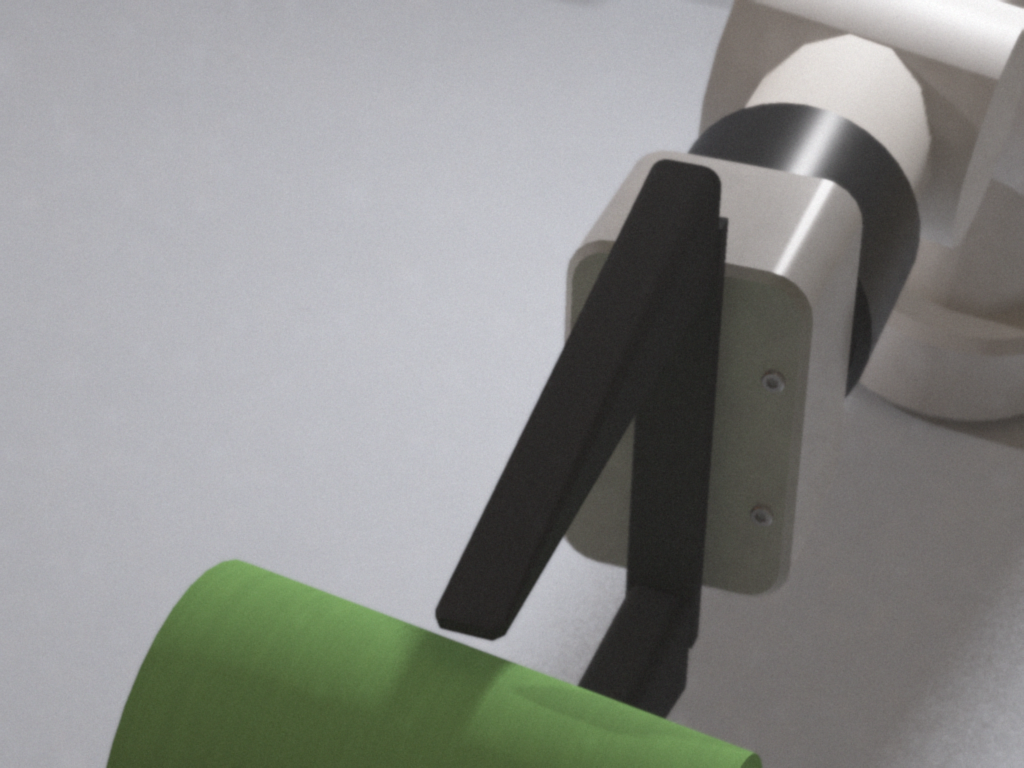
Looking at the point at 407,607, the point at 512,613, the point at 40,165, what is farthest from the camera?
the point at 40,165

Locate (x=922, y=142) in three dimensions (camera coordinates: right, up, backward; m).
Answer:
(0.101, 0.059, -0.679)

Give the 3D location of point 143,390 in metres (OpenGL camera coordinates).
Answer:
(-0.119, -0.002, -0.892)

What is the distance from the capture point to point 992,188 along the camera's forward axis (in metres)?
0.90

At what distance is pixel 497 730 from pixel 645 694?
0.412ft

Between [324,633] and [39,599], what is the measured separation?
1.166 ft

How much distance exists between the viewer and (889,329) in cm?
92.4

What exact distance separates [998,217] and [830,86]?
0.823 ft

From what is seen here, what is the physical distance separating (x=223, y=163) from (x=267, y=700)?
0.57 m

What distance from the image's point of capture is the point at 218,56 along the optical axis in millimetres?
1064

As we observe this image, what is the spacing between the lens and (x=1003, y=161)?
2.906 feet

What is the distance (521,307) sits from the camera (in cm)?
95.8

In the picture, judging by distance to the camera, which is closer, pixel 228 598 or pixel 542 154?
pixel 228 598

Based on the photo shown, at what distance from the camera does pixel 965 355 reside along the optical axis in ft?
3.01

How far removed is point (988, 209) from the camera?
904 mm

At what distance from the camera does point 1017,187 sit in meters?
0.90

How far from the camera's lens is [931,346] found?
3.013ft

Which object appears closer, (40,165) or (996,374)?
(996,374)

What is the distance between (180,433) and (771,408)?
1.118 feet

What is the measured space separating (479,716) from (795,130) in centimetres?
22.4

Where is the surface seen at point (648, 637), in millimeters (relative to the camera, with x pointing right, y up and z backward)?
(29, -54, -588)

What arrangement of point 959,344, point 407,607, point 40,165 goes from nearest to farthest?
point 407,607
point 959,344
point 40,165
